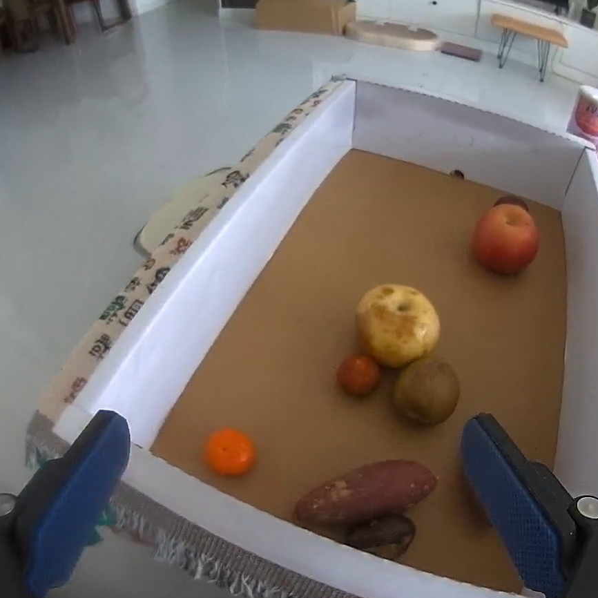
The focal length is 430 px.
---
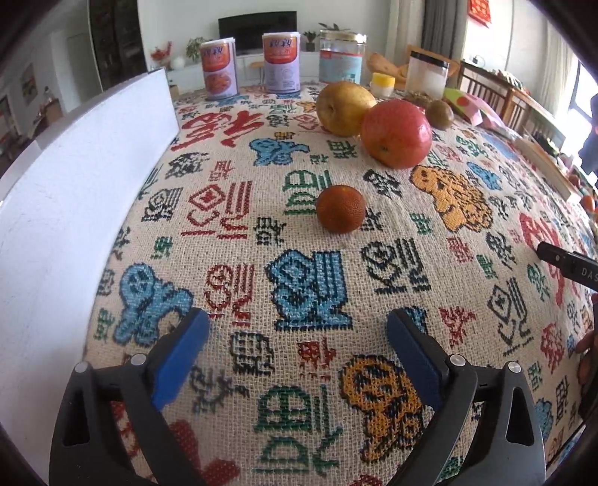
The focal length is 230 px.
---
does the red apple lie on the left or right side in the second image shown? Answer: Right.
